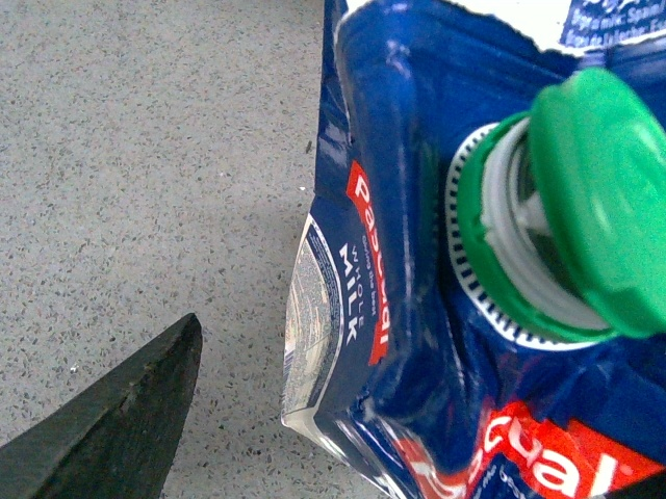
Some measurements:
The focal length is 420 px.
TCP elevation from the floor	5.1 inches
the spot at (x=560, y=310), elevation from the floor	7.3 inches
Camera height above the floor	9.0 inches
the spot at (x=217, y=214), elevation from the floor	0.0 inches
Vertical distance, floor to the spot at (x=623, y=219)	7.7 inches
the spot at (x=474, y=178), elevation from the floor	7.5 inches
